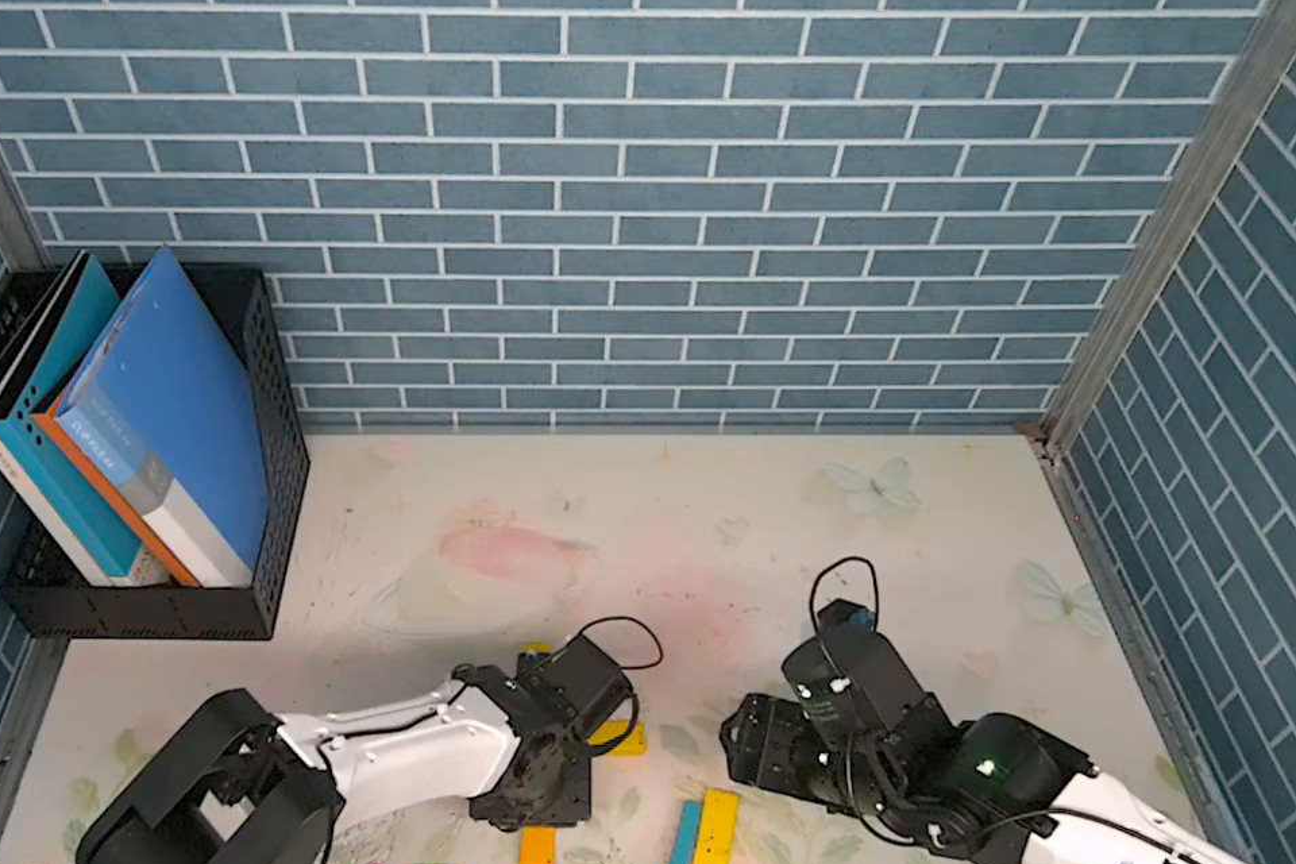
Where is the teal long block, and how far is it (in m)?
(686, 837), 0.877 m
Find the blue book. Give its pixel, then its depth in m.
(169, 394), 0.981 m
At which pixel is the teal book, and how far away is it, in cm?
(4, 416), 81.5 cm
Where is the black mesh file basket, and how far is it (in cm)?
(46, 585), 105.3 cm
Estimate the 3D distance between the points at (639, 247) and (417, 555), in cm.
41.6
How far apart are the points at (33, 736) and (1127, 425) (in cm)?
123.5
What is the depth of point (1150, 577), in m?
1.105
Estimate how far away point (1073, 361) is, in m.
1.201
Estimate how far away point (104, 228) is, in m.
1.048
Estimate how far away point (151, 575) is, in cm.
101.0
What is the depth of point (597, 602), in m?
1.079
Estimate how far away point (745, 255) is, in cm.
108.2
